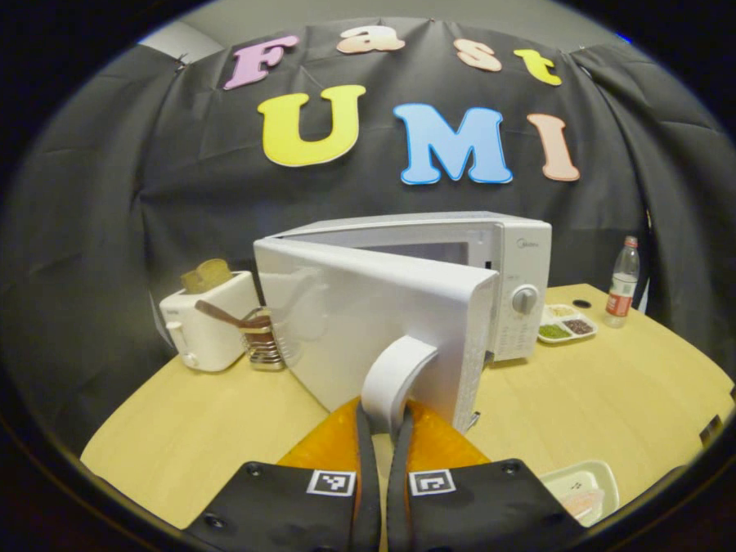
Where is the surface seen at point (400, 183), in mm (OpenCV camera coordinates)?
(91, -308, 720)

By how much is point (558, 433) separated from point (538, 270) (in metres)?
0.269

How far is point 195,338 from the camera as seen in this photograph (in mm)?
405

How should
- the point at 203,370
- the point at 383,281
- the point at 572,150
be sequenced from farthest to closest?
the point at 572,150, the point at 203,370, the point at 383,281

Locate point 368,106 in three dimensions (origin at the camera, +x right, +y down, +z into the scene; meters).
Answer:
(-0.008, -0.601, 0.658)

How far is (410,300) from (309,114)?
32.30 inches

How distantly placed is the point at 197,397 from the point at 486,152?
3.362ft

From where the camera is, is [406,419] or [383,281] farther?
[383,281]

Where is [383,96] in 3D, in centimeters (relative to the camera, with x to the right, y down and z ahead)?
(3.7, -64.7, 64.7)

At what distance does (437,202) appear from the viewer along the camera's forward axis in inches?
28.72

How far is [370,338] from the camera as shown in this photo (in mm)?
163

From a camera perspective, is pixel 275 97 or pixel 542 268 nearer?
pixel 542 268

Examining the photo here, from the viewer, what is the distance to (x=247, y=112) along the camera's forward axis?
0.632 m

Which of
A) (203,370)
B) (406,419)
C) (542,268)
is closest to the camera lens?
(406,419)

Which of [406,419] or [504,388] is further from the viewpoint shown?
[504,388]

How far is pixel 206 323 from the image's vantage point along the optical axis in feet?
1.365

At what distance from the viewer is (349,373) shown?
0.665 ft

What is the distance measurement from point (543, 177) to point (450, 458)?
93.4 cm

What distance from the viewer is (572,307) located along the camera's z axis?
0.542m

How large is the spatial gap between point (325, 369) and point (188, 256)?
760 mm

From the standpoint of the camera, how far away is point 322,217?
0.744 meters

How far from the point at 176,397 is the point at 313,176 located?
0.722m

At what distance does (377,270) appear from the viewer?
146 millimetres
